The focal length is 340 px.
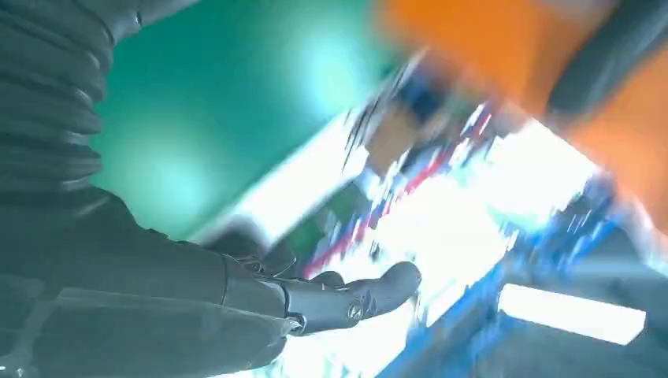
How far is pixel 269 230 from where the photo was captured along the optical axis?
1142mm

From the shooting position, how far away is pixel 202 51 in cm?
37.3

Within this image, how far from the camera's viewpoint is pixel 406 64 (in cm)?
80.4

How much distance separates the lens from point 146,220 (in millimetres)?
560

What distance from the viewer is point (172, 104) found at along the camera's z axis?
40.3cm

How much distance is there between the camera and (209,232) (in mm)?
800

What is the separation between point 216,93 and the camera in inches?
17.31

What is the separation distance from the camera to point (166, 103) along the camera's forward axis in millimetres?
394

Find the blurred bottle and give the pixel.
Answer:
(504, 62)
